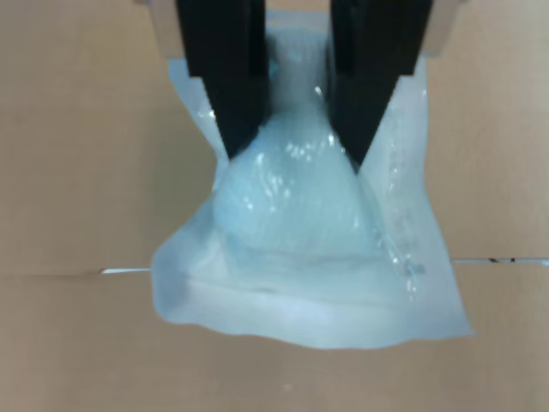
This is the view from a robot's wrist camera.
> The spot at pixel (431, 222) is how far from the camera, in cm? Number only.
23
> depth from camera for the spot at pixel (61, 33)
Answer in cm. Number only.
25
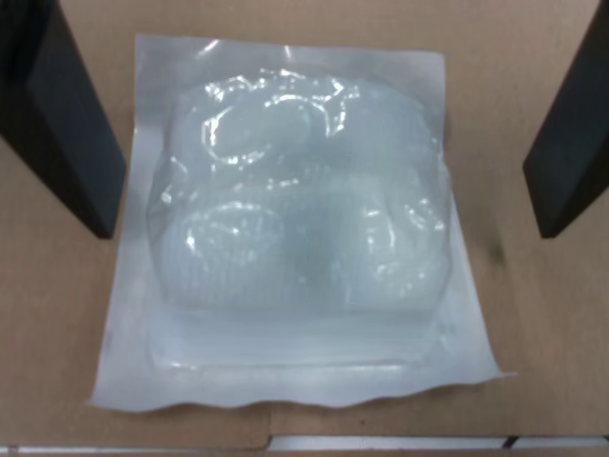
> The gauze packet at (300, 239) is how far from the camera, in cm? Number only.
9
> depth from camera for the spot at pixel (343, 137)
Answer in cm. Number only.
10
